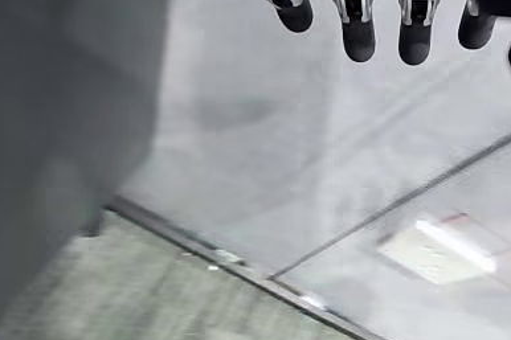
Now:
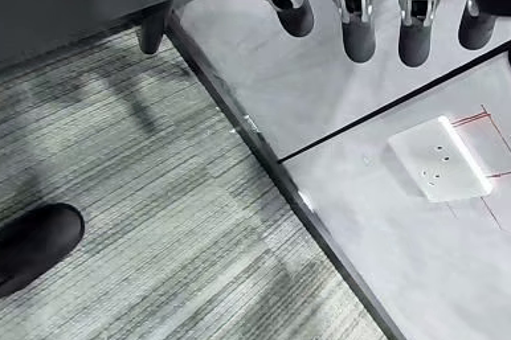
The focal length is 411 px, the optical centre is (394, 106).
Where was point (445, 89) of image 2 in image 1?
[410, 185]
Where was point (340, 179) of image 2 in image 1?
[340, 270]
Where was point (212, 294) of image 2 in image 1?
out of view
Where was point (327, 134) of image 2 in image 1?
[310, 238]
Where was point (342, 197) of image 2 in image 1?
[348, 283]
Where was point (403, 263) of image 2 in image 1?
[430, 320]
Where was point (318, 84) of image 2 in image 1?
[281, 201]
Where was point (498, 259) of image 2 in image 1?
out of view
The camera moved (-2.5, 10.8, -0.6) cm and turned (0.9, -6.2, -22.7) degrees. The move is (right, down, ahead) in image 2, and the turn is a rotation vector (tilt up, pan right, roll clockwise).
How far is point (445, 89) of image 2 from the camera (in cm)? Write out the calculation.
In image 1: (410, 185)
Lens distortion: small
With the camera's turn undone = (410, 185) rotated by (-0.9, 6.2, 22.7) degrees = (420, 201)
Shift in y = 201 - 89 = 112 px
Pixels from centre = 201 - 106 = 95 px
Depth = (focal length * move down - pixels from centre * move ahead) / shift = (411 * 10.8 - 95 * (-0.6)) / 112 = (4438.8 - (-57)) / 112 = 4495.8 / 112 = 40.1 cm
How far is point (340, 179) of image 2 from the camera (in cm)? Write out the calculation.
In image 1: (340, 270)
Lens distortion: small
With the camera's turn undone = (340, 270) rotated by (-0.9, 6.2, 22.7) degrees = (324, 250)
Shift in y = 250 - 179 = 71 px
Pixels from centre = 250 - 106 = 144 px
Depth = (focal length * move down - pixels from centre * move ahead) / shift = (411 * 10.8 - 144 * (-0.6)) / 71 = (4438.8 - (-86.4)) / 71 = 4525.2 / 71 = 63.7 cm
